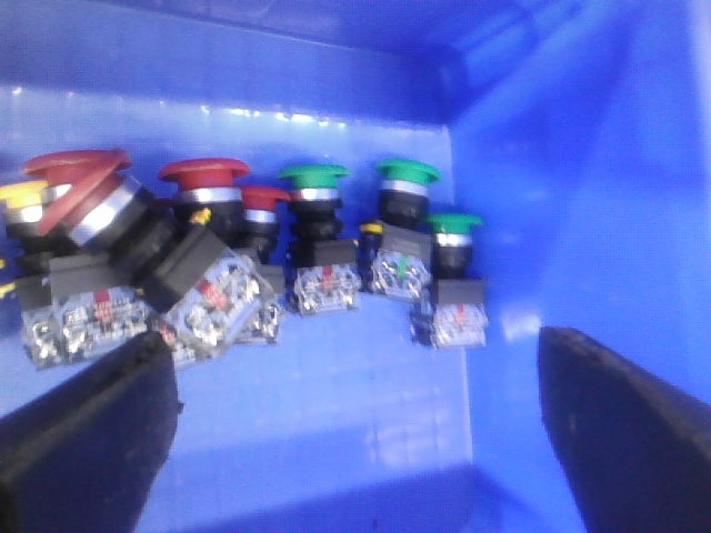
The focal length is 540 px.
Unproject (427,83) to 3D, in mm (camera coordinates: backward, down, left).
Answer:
(-351, -102, -45)

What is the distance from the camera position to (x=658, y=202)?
9.30 inches

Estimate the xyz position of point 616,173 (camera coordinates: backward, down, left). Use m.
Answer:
(-0.253, -0.031, -0.120)

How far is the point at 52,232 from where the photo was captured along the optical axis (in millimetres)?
207

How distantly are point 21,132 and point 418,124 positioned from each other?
0.215 meters

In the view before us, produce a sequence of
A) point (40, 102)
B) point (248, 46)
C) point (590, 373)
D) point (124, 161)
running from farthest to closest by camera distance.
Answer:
1. point (248, 46)
2. point (40, 102)
3. point (124, 161)
4. point (590, 373)

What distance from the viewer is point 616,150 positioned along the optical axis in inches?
9.96

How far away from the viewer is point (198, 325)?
0.200m

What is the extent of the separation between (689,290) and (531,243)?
0.279 ft

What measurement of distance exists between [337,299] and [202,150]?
4.08 inches

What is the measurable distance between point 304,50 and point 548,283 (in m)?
0.187

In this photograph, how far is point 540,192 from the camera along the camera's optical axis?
292 millimetres

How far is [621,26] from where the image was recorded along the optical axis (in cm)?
24.9

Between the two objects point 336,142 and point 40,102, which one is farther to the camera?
point 336,142

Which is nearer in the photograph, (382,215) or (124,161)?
(124,161)

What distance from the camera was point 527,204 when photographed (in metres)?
0.299

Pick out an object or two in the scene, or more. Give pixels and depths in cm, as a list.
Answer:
- yellow button [22,197]: 21.9 cm

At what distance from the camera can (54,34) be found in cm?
25.3
